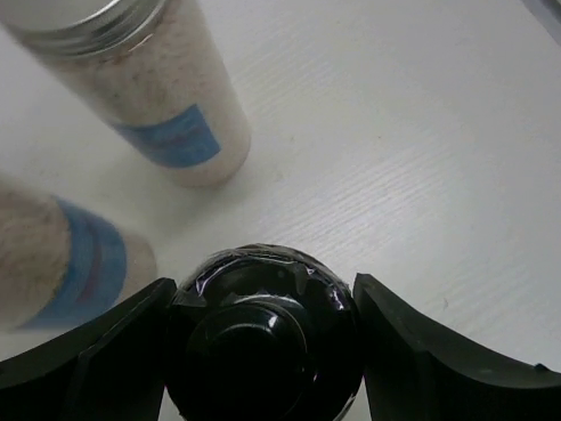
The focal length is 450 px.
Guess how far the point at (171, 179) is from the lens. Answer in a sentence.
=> I'd estimate 25.7 cm.
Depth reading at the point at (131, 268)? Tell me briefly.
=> Approximately 22.1 cm.
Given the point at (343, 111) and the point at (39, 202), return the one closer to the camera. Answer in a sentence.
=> The point at (39, 202) is nearer the lens.
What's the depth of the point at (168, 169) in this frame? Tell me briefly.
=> Roughly 22.1 cm.
